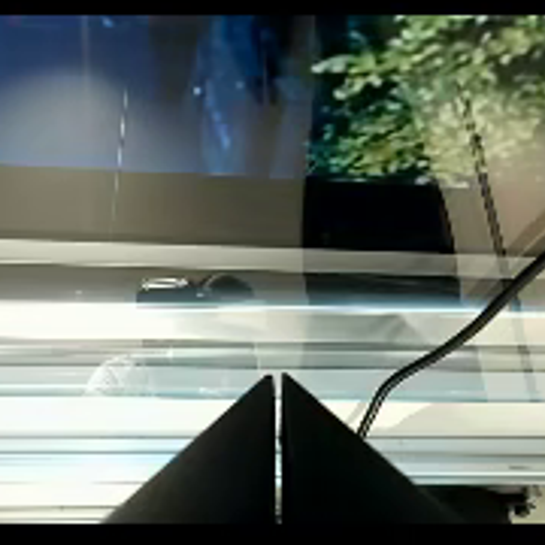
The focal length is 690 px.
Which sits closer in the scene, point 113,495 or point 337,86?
point 337,86

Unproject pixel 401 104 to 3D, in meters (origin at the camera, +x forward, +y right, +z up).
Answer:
(0.287, 0.052, 0.068)

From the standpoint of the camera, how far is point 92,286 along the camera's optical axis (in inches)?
16.52

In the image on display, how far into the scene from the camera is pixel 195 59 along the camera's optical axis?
27.2 centimetres

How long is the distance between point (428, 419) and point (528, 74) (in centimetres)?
30.6

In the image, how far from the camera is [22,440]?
0.489 m

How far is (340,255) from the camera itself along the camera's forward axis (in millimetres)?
403

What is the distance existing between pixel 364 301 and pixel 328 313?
0.025 meters

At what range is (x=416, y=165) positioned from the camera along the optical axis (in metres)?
0.320

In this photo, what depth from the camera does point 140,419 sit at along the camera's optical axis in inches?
19.23

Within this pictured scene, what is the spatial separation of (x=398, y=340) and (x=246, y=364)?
105 millimetres

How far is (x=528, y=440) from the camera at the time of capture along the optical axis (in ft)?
1.786

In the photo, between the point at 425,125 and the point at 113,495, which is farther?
the point at 113,495

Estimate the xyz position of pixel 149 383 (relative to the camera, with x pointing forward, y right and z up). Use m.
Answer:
(0.469, -0.084, -0.076)

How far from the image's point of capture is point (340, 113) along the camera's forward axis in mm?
296

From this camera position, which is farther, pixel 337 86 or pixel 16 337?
pixel 16 337

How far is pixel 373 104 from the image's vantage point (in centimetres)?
28.9

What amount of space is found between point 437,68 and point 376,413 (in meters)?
0.289

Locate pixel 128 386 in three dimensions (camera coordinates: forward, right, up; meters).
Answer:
(0.466, -0.098, -0.077)

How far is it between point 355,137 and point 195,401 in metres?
0.240

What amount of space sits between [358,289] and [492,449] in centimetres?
20.7
